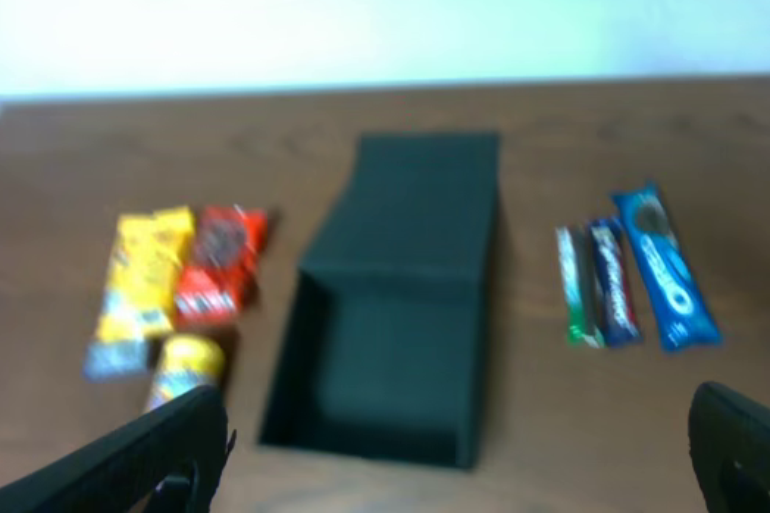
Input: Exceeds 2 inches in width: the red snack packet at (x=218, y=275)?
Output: yes
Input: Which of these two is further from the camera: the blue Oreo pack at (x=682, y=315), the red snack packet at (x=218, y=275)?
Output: The red snack packet is more distant.
